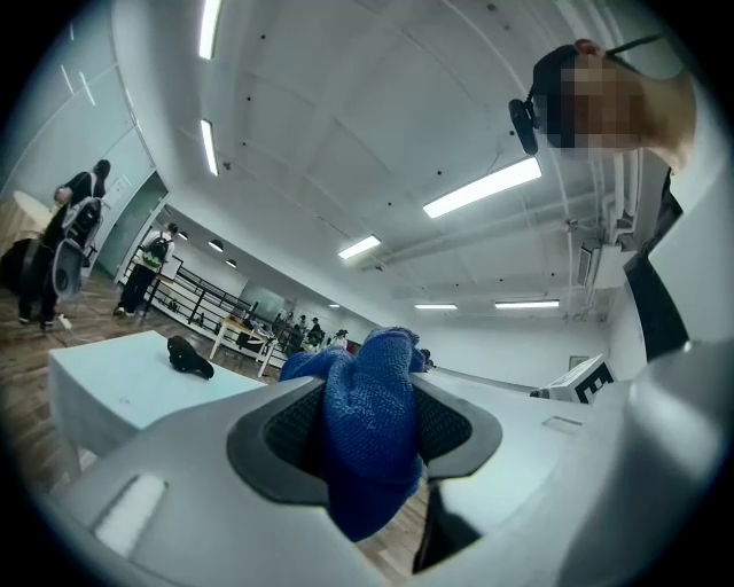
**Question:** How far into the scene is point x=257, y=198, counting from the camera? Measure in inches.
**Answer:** Roughly 139.8 inches

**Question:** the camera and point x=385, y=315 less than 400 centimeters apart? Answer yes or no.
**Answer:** No

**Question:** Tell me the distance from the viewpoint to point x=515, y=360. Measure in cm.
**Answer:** Roughly 327.3 centimeters

